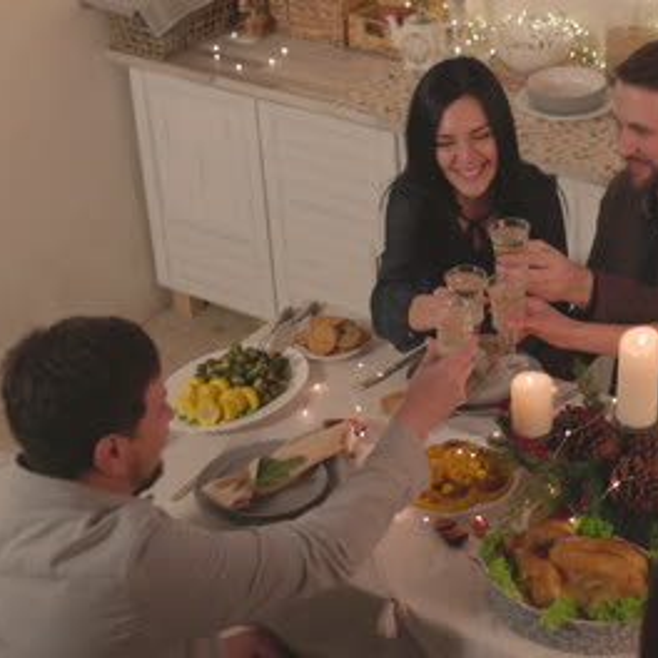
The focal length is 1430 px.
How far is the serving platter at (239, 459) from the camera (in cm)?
224.6
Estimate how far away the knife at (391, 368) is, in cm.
261.2
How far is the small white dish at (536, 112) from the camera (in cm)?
366.9
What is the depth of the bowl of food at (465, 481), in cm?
223.2
